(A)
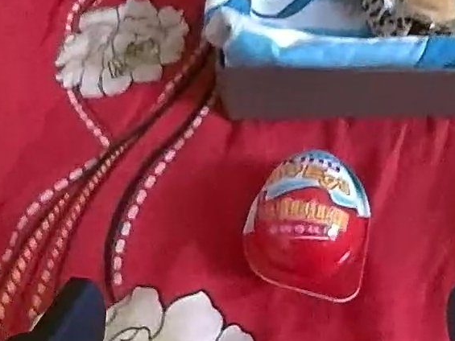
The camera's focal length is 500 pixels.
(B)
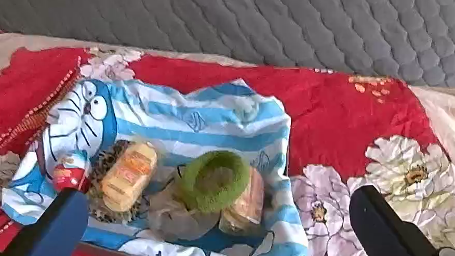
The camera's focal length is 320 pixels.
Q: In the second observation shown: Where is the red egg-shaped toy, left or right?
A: left
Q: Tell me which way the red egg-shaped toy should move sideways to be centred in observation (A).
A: left
